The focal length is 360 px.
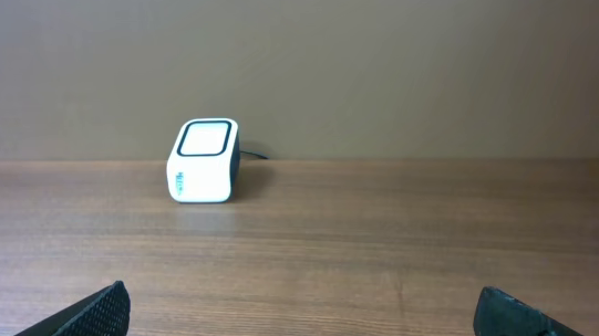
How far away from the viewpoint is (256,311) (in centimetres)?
33.1

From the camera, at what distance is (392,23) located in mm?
538

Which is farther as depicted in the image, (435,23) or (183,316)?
(435,23)

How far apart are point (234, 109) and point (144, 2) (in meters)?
0.210

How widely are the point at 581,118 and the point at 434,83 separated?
0.250 metres

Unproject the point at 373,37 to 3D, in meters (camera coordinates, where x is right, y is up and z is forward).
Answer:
(0.113, 0.200, 0.547)

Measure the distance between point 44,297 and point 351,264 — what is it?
1.031 ft

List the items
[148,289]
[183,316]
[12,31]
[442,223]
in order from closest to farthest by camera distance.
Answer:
[183,316]
[148,289]
[442,223]
[12,31]

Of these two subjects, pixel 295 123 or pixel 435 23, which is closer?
pixel 435 23

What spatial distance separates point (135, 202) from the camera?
52.7 centimetres

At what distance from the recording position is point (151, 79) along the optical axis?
603 millimetres

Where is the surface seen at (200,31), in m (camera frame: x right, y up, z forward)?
(-0.154, 0.214, 0.564)

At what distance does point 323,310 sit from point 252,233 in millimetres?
149

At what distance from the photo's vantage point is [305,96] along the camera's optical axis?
597mm

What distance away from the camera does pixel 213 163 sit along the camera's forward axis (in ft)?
1.642

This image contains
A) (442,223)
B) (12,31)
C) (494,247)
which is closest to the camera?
(494,247)

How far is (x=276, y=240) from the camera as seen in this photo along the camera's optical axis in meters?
0.431

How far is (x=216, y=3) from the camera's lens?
0.544 metres

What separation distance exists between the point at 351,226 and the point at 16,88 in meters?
0.627

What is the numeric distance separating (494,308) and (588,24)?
0.619m

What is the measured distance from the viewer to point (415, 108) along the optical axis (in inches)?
23.30

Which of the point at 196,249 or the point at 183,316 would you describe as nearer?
the point at 183,316

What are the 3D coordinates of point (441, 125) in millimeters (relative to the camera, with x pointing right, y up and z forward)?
(238, 72, 601)
